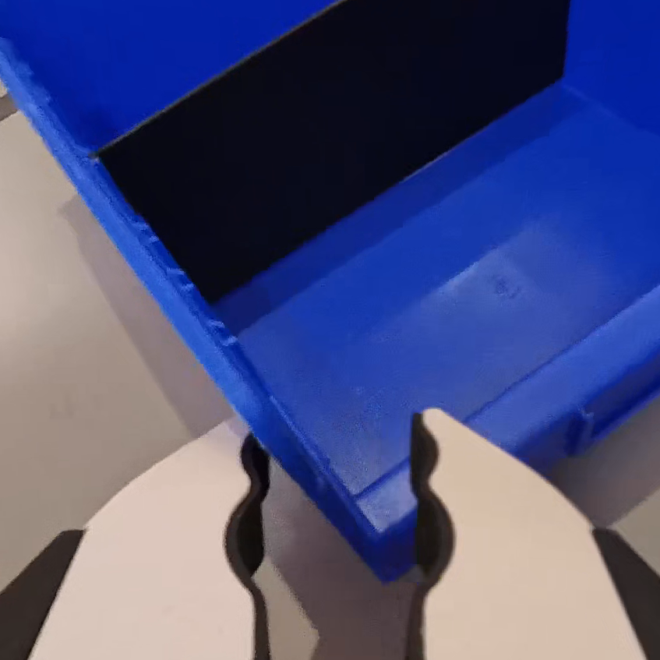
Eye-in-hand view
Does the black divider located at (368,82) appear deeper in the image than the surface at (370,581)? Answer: Yes.
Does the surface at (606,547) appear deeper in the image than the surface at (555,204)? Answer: No.
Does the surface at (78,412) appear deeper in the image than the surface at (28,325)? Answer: No.
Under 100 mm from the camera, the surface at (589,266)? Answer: No.
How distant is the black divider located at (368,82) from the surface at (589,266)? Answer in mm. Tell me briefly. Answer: roughly 103 mm
